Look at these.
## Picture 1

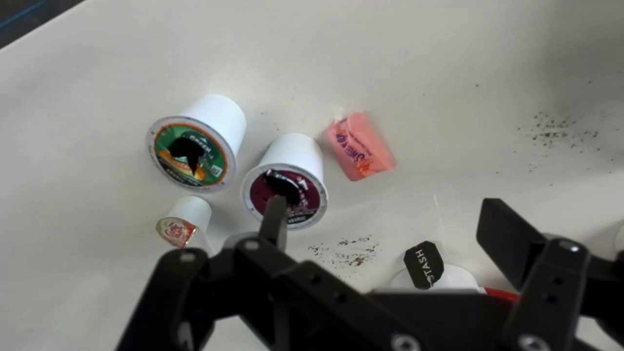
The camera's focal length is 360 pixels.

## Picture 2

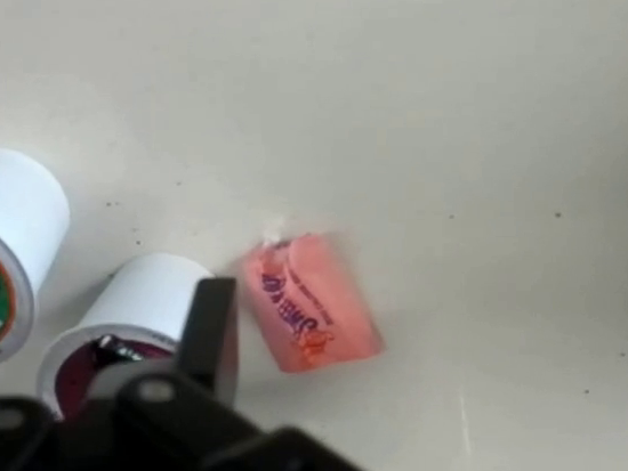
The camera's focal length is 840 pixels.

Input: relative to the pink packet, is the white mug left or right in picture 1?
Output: right
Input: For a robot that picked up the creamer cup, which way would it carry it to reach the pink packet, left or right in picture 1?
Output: right
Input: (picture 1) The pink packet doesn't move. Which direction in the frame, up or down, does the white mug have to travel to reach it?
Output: up
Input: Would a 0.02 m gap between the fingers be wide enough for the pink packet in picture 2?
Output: no
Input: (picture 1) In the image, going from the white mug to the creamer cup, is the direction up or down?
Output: up
